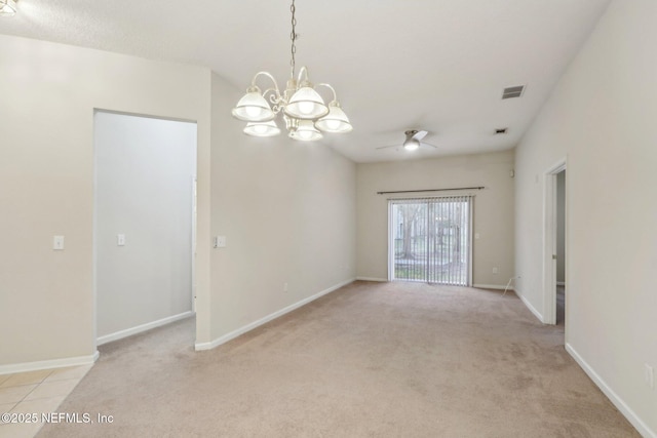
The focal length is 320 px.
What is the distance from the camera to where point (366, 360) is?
118 inches

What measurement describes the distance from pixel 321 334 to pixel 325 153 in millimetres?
3503

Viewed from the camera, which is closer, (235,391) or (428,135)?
(235,391)

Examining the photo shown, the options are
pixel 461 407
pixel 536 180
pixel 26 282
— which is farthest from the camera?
pixel 536 180

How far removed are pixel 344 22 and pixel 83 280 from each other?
10.5 feet

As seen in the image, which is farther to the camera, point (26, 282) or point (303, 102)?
point (26, 282)

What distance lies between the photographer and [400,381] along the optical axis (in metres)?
2.60

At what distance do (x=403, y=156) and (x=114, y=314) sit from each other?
19.3 ft

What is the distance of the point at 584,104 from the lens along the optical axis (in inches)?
111

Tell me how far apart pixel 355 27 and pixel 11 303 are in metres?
3.69

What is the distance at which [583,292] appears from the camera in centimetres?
281

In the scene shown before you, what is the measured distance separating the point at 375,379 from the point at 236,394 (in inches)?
43.7

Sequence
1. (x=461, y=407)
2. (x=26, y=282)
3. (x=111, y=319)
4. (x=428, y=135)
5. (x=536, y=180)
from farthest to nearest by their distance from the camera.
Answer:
1. (x=428, y=135)
2. (x=536, y=180)
3. (x=111, y=319)
4. (x=26, y=282)
5. (x=461, y=407)

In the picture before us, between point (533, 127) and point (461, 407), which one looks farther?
point (533, 127)

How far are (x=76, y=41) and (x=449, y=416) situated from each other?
422 cm

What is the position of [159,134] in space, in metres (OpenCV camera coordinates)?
(-2.18, -1.09, 4.09)

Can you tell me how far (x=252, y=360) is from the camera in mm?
2984

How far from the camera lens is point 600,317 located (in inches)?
98.0

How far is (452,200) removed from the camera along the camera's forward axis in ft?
22.9

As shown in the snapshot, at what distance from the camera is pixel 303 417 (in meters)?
2.10

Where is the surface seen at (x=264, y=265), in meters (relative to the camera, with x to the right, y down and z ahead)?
(-0.85, 0.61, 4.16)

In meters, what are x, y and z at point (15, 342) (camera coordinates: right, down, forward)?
(-2.67, 1.05, 2.70)

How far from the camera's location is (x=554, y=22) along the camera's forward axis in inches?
97.3
